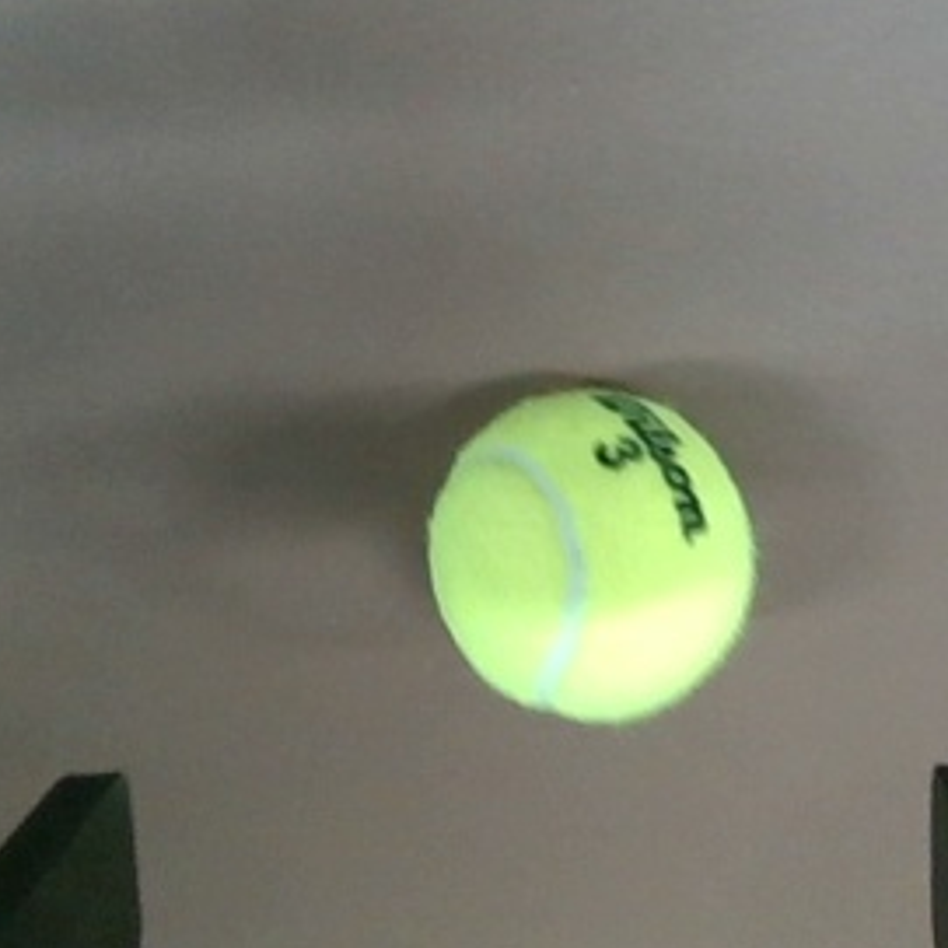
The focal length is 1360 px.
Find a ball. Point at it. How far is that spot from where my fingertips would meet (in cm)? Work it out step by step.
Where the fingertips would meet: at (534, 796), depth ≈ 16.4 cm
Ball: at (596, 550), depth ≈ 25.4 cm
Forward = object depth - fingertip depth = 25.4 - 16.4 = 9.0 cm
Right of the fingertips ≈ 0.6 cm
Down from the fingertips ≈ -1.3 cm
Total distance = sqrt(forward^2 + right^2 + down^2) = sqrt(9.0^2 + 0.6^2 + (-1.3)^2) = 9.1 cm
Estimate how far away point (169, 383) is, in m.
0.306
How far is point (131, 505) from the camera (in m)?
0.315
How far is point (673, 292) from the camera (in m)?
0.302
